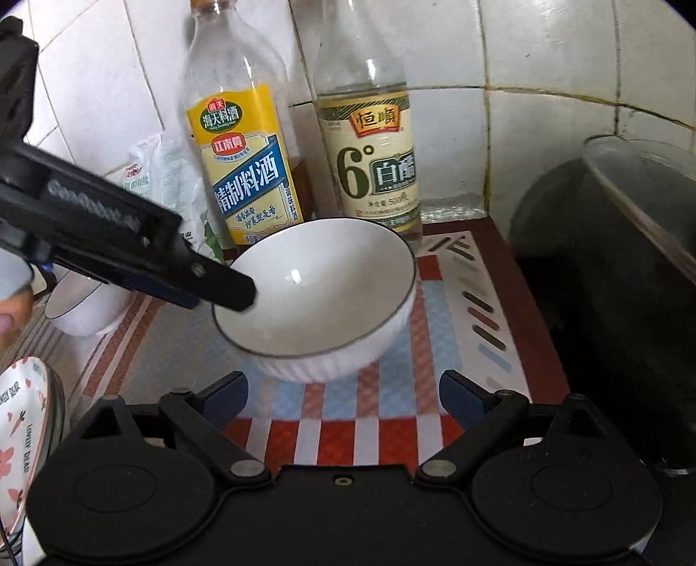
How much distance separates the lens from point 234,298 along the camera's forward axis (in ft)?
0.480

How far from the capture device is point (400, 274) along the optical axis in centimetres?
16.8

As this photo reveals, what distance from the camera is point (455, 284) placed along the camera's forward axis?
234 millimetres

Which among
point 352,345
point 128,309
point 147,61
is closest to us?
point 352,345

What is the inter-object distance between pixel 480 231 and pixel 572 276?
0.362 ft

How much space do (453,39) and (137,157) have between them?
32.0cm

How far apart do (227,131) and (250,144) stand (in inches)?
0.82

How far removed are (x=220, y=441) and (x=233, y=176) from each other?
0.210m

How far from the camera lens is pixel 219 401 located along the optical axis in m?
0.099

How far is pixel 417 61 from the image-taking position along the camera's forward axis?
20.4 cm

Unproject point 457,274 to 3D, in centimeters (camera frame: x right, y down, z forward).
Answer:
(9.1, -2.1, 24.2)

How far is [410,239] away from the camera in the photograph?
9.80 inches

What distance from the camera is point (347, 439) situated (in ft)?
0.534

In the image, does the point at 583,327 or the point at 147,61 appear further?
the point at 147,61

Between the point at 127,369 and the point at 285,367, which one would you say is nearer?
the point at 285,367

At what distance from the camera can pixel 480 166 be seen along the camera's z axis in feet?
0.862

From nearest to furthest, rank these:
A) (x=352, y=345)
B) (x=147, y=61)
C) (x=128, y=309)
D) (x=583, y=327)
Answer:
(x=352, y=345) → (x=583, y=327) → (x=147, y=61) → (x=128, y=309)

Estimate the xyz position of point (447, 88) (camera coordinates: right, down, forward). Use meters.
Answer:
(0.089, -0.178, 0.218)

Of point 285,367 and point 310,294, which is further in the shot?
point 310,294

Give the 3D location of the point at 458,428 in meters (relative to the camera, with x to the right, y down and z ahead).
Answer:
(0.062, 0.068, 0.154)

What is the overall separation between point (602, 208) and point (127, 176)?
0.403 metres

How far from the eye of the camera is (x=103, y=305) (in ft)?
0.789

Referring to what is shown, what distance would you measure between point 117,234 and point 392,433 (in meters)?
0.155
